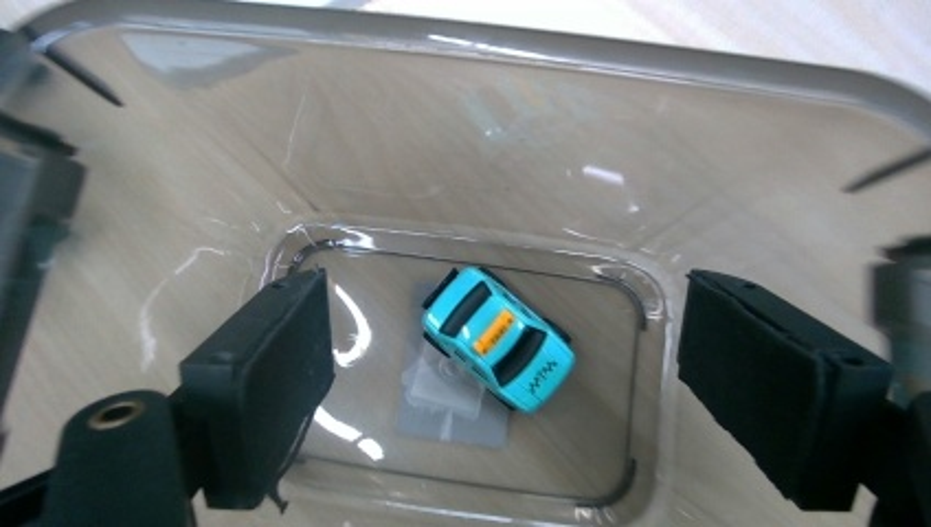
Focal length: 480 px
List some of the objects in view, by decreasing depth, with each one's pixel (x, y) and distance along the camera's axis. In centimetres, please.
- clear plastic container: [227, 150], 24.6 cm
- turquoise toy car: [470, 317], 19.2 cm

